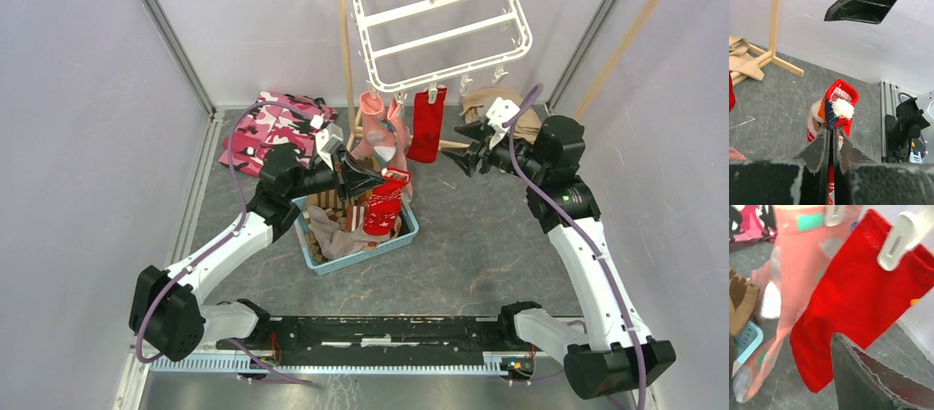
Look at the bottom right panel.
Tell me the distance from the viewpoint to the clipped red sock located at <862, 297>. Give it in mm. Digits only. 261
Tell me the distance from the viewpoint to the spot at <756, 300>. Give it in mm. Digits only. 433
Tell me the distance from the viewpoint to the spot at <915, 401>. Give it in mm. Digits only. 73
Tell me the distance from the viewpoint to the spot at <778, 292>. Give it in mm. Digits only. 414
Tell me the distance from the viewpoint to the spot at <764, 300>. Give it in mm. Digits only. 415
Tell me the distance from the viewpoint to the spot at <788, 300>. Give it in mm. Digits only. 328
